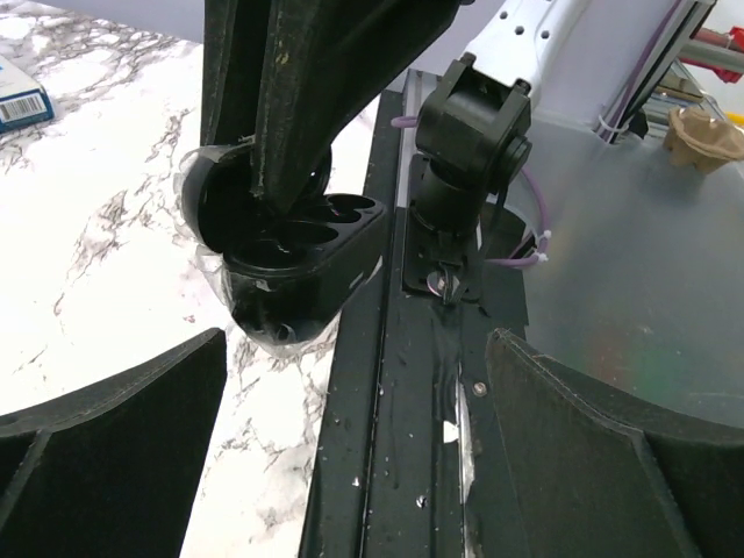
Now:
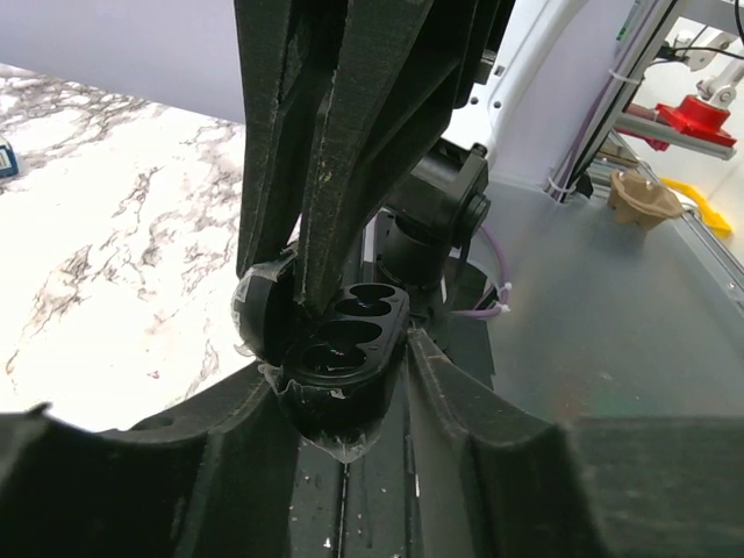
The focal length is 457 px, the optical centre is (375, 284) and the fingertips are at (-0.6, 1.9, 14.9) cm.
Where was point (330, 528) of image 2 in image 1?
[359, 468]
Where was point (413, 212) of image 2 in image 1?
[448, 155]
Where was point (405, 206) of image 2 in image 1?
[439, 148]
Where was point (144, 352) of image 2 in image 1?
[180, 297]
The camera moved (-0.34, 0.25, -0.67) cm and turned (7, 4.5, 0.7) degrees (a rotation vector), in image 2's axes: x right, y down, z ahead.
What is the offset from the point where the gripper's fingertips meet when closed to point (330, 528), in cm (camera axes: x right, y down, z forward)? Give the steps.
In image 1: (359, 468)
Lens distortion: small, but the point shifts too little to triangulate reliably
Depth by eye ≈ 27.9 cm
Right of the camera = (x - centre x) · depth / focal length = (330 - 375) · 27.9 / 457 = -2.7 cm
Down from the camera = (y - centre y) · depth / focal length = (528 - 284) · 27.9 / 457 = 14.9 cm
Offset = (right, down, depth) - fingertips = (-2.7, 14.9, 27.9) - (-0.6, 1.9, 14.9) = (-2.1, 13.0, 13.0) cm
Is that point where the fingertips would close? no
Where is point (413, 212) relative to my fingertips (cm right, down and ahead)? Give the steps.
In image 1: (448, 155)
Lens distortion: small
Without the rotation = (448, 155) rotated by (-7, -4.5, -0.7) degrees = (409, 214)
Shift in x = 409 - 413 = -4 px, too small to triangulate
Depth by eye ≈ 37.2 cm
Right of the camera = (x - centre x) · depth / focal length = (413 - 375) · 37.2 / 457 = 3.1 cm
Down from the camera = (y - centre y) · depth / focal length = (212 - 284) · 37.2 / 457 = -5.9 cm
Offset = (right, down, depth) - fingertips = (3.1, -5.9, 37.2) - (-0.6, 1.9, 14.9) = (3.7, -7.8, 22.3) cm
Is that point where the fingertips would close? no
